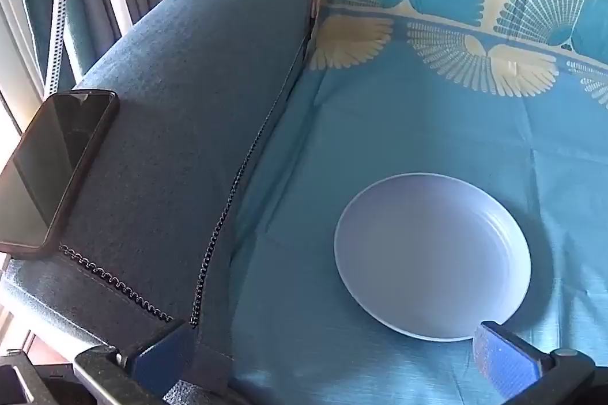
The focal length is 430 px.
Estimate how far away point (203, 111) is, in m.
0.372
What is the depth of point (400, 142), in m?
0.524
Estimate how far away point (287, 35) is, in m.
0.544
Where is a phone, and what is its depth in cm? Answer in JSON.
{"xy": [30, 201], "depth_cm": 24.5}
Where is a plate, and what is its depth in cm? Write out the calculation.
Location: (430, 255)
Edge pixels: (334, 234), (529, 279)
Apparent size = √((529 − 334)² + (279 − 234)²) = 200 px
True size ≈ 19.5 cm
Depth = focal length × true size / apparent size = 430 × 19.5 / 200 = 41.9 cm
